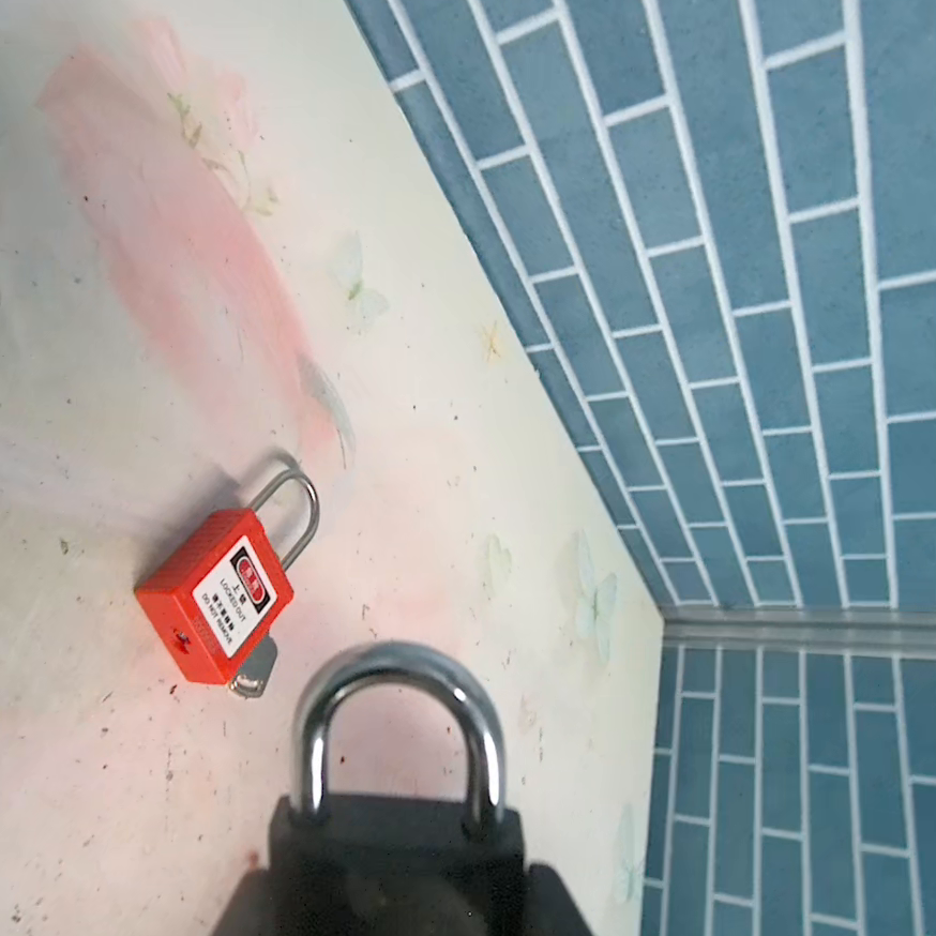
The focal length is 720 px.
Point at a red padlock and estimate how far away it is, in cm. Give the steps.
Position in the image: (216, 594)
Edge pixels: (199, 528), (280, 611)
Apparent size = √((280 − 199)² + (611 − 528)²) = 116 px
Physical size ≈ 4.1 cm
Depth = focal length × physical size / apparent size = 720 × 4.1 / 116 = 25.4 cm
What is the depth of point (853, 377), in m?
0.51
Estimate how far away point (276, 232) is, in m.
0.31
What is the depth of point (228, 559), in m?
0.25
